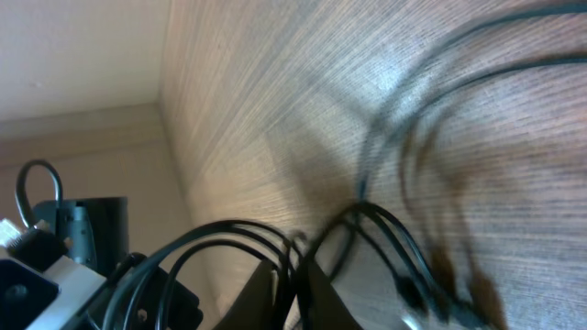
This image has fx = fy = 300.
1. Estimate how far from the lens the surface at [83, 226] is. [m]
Approx. 0.238 metres.
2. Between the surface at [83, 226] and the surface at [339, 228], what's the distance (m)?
Approx. 0.207 metres.
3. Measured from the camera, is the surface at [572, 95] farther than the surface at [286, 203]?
No.
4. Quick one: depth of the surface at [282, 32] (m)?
Approx. 0.240 metres.
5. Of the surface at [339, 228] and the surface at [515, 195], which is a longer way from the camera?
The surface at [339, 228].
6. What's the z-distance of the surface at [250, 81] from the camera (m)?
Approx. 0.310 metres.
